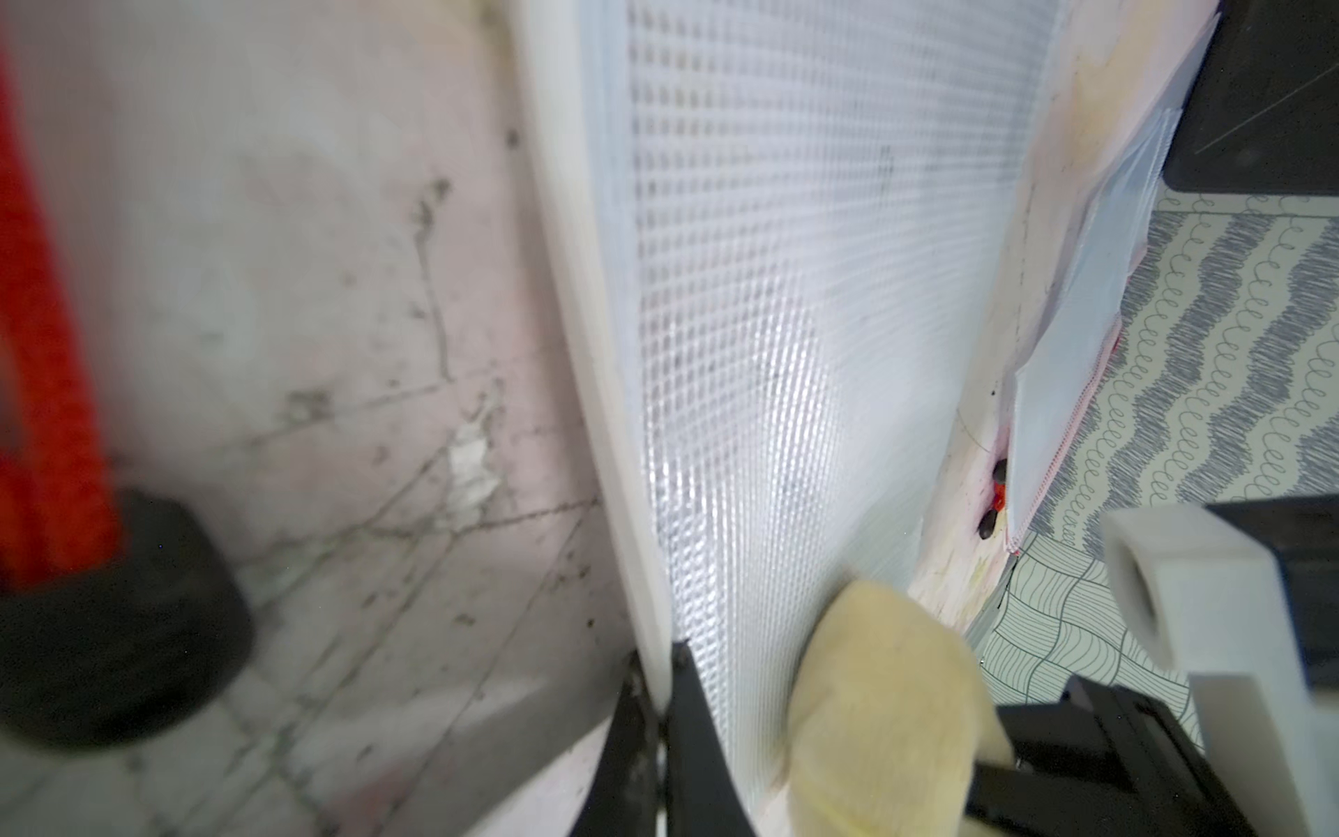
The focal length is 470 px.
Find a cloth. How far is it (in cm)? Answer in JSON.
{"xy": [876, 695], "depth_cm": 12.8}
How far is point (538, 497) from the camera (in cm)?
6.3
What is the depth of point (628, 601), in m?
0.079
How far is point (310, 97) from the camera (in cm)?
3.7
